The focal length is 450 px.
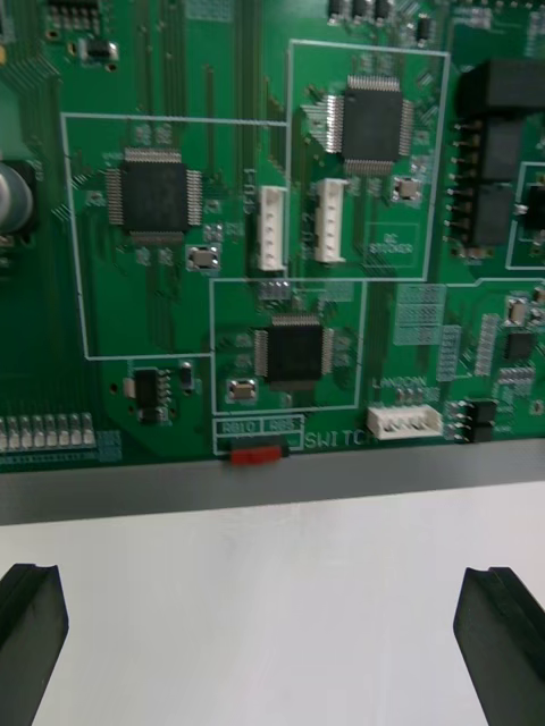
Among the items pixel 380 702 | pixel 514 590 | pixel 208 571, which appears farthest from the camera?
pixel 380 702

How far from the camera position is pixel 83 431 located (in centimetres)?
7.6

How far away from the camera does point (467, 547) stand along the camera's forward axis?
25.7 cm

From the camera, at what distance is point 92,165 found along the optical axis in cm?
6.5

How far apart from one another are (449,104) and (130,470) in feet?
0.266

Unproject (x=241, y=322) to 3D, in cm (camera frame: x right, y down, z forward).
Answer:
(-0.4, -0.7, 7.5)

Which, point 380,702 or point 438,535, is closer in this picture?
point 438,535

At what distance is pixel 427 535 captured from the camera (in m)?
0.250

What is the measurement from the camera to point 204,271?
2.83 inches

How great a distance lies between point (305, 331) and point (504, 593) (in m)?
0.061

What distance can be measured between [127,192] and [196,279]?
0.054 ft

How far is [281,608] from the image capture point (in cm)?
24.5

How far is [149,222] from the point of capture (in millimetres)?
68

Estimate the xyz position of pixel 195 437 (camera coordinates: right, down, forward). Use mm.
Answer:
(-13, 13, 80)

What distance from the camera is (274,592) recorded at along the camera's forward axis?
243 mm

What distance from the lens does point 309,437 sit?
0.083m

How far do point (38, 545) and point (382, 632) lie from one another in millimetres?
197

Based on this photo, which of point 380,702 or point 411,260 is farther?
point 380,702

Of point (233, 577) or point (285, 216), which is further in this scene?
point (233, 577)

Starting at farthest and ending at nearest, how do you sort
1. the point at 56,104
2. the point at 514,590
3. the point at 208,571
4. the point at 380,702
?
the point at 380,702 > the point at 208,571 > the point at 514,590 > the point at 56,104

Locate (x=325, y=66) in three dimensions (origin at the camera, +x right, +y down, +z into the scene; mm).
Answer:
(9, -45, 66)

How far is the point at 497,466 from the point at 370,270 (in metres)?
0.051

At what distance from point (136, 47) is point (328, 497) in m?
0.081
